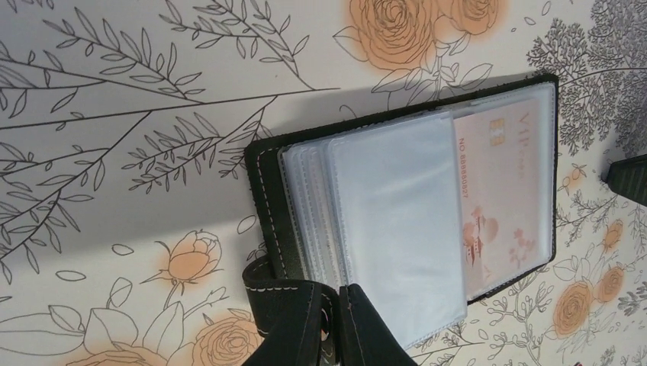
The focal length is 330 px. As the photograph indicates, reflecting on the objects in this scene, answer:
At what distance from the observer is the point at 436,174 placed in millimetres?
132

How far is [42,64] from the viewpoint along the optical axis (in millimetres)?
88

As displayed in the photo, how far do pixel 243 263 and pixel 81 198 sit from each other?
55mm

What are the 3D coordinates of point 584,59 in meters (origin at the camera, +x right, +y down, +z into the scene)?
(0.137, -0.065, 0.172)

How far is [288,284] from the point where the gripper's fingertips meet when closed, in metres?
0.018

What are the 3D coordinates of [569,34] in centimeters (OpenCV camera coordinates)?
(12.4, -7.4, 16.5)

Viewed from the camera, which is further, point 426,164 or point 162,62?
point 426,164

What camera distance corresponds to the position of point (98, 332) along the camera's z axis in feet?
0.347

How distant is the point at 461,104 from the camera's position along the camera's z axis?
0.468 ft

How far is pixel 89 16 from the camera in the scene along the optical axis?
9.0 cm

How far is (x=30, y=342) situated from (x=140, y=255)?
0.127 ft

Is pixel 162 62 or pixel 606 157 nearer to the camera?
pixel 162 62

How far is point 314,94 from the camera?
11.9cm

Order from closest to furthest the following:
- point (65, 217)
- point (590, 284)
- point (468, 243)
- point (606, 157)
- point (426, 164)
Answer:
point (65, 217), point (426, 164), point (468, 243), point (606, 157), point (590, 284)

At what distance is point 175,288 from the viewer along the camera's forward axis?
113mm

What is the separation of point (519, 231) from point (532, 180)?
27 mm

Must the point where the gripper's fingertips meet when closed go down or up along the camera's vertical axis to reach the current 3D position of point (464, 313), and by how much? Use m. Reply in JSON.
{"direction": "down", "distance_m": 0.026}

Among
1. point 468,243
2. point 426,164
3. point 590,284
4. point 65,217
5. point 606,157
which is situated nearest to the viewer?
point 65,217

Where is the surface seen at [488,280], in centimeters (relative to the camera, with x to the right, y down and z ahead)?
(8.5, 5.1, 17.0)

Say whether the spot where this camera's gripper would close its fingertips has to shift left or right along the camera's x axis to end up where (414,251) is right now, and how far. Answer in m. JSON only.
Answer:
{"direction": "right", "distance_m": 0.034}

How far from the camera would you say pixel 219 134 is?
109 mm

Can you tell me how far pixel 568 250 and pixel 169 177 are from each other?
0.224 metres

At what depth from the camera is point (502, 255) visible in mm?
168

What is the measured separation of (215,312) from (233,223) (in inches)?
1.34

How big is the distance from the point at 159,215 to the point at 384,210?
3.06 inches

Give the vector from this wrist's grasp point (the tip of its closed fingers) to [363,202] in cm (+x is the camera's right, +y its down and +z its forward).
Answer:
(1.2, -2.7, 2.4)
